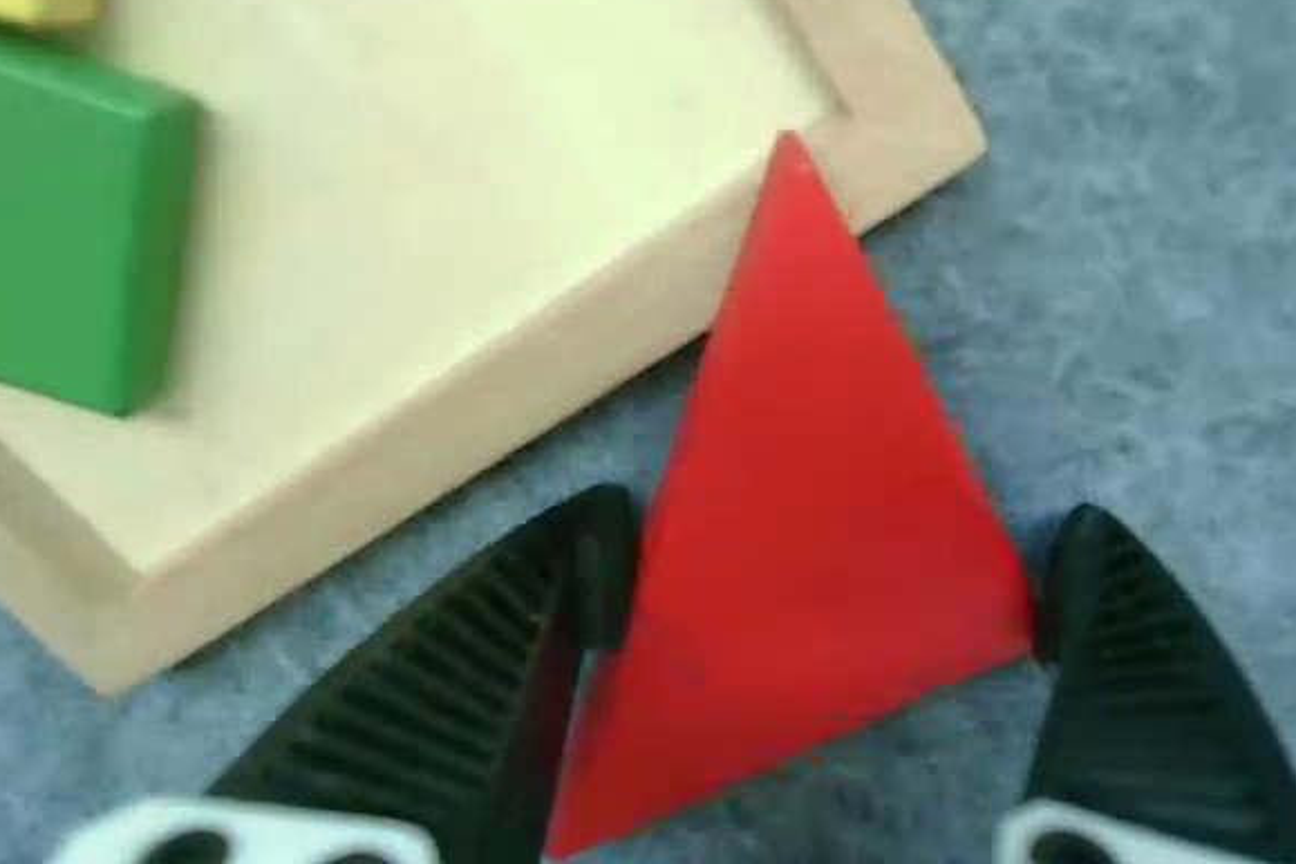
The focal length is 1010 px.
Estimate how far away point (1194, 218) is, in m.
0.10
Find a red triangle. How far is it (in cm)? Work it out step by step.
Location: (831, 574)
Edges: (659, 491), (1031, 619)
Apparent size = sqrt((1031 - 659)^2 + (619 - 491)^2) = 393 px
Physical size: about 4.3 cm
Distance from the camera = focal length * physical size / apparent size = 1010 * 4.3 / 393 = 11.1 cm
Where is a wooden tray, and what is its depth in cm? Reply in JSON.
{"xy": [502, 36], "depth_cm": 9.8}
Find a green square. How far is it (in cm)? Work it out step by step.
Location: (74, 148)
Edges: (42, 392), (77, 56)
Apparent size = sqrt((77 - 42)^2 + (392 - 56)^2) = 338 px
Physical size: about 3.4 cm
Distance from the camera = focal length * physical size / apparent size = 1010 * 3.4 / 338 = 10.2 cm
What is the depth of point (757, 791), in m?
0.13
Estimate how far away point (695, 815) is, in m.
0.14
